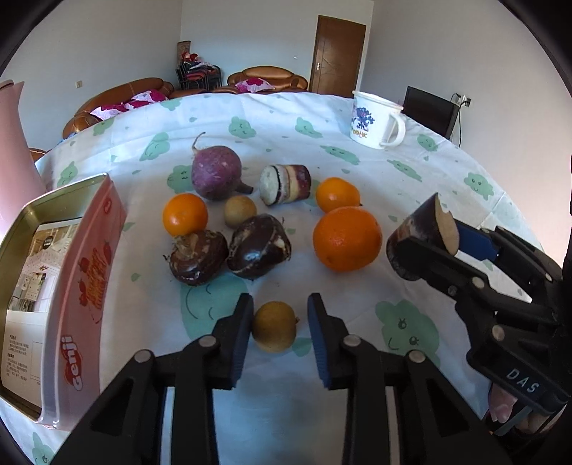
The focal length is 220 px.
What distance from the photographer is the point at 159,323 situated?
0.369 feet

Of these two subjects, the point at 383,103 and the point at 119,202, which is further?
the point at 383,103

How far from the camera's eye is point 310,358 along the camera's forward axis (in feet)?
0.358

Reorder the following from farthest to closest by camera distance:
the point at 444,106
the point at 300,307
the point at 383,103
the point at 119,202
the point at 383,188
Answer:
the point at 444,106
the point at 383,103
the point at 383,188
the point at 119,202
the point at 300,307

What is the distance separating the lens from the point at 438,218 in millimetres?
93

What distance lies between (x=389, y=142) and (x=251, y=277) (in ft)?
1.191

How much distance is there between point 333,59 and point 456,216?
4.326 m

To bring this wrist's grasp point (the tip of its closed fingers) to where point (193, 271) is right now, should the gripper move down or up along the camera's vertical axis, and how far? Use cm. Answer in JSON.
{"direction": "up", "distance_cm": 1.9}

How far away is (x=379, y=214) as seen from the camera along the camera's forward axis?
205 mm

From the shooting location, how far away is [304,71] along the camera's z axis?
307.3cm

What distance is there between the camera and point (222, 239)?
0.133 m

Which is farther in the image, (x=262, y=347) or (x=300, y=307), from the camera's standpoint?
(x=300, y=307)

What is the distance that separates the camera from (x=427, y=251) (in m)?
0.089

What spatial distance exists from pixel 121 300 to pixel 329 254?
0.143m

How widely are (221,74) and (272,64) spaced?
38.65 inches

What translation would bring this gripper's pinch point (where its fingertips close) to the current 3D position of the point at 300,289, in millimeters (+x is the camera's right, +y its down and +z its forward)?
(14, -6, 9)

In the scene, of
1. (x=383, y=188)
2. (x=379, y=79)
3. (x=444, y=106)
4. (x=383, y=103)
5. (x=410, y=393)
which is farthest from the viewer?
(x=379, y=79)

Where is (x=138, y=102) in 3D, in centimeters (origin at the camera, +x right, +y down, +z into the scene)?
(-166.1, -166.5, 174.6)

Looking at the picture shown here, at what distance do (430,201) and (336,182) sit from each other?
93mm

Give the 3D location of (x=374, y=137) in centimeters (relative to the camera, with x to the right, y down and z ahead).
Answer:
(17.2, -19.4, 33.5)

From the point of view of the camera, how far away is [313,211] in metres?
0.197

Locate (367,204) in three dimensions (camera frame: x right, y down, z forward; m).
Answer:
(0.092, -0.043, 0.214)

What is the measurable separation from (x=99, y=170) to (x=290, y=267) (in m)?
0.321

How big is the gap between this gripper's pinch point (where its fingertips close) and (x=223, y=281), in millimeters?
39

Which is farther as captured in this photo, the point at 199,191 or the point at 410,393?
the point at 199,191

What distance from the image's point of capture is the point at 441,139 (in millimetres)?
348

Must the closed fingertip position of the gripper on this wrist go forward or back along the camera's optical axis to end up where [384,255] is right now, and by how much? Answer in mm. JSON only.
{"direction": "forward", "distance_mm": 36}
